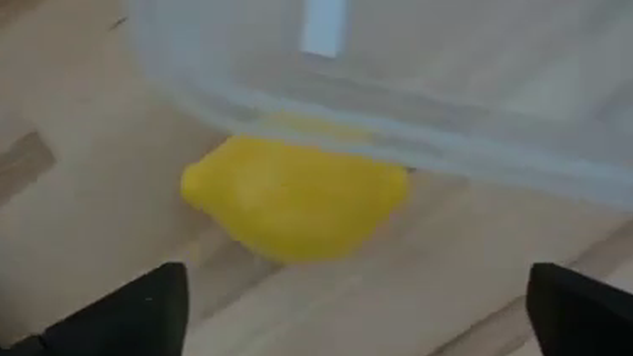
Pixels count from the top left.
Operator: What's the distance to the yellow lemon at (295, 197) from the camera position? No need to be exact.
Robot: 6 in.
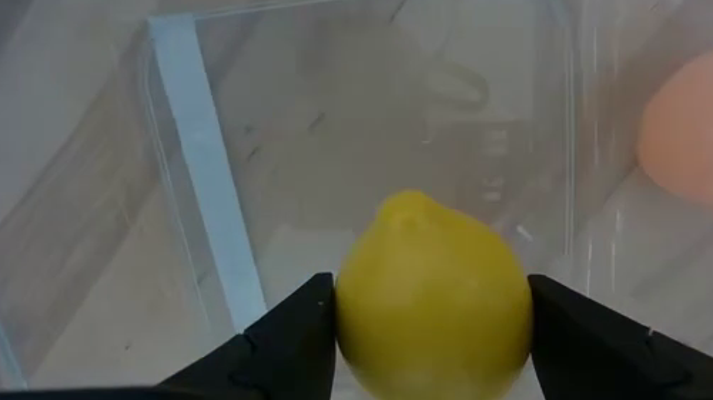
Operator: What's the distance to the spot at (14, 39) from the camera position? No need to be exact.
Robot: 5 in.
